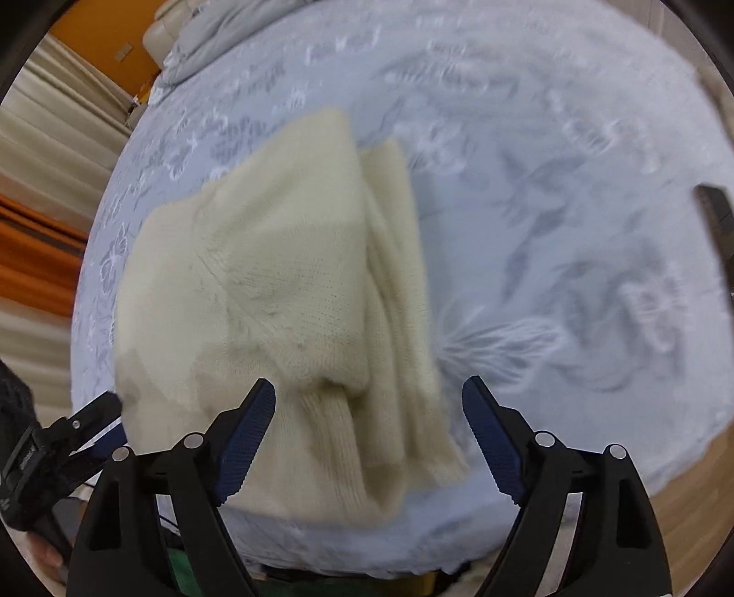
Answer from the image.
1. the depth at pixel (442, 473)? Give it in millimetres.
About 133 millimeters.
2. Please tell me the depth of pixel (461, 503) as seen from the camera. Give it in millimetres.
About 131 millimeters.
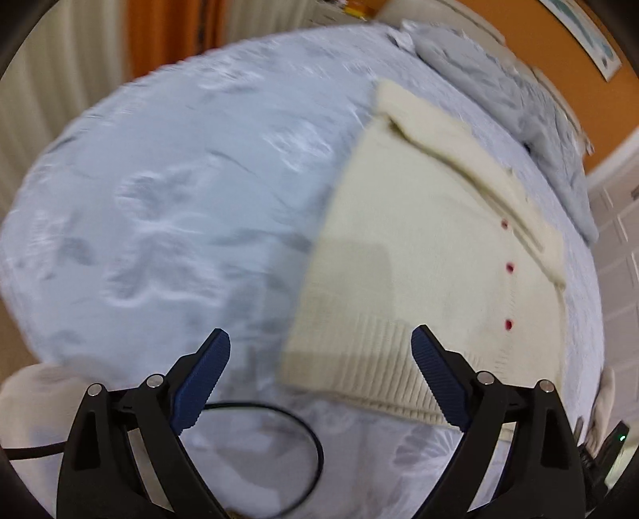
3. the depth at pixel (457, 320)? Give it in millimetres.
About 193 millimeters.
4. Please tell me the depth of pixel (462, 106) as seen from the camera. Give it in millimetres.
About 534 millimeters.
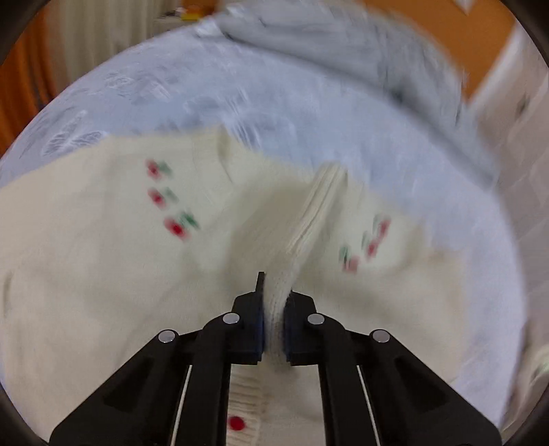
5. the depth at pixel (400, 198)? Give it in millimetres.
About 275 millimeters.
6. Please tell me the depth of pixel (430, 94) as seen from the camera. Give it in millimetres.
About 496 millimeters.
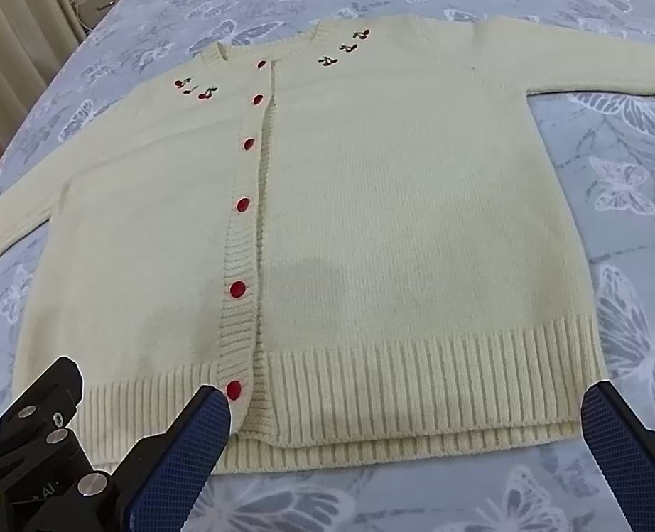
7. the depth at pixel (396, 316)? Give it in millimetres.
About 281 millimeters.
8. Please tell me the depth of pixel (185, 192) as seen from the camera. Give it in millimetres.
About 395 millimeters.
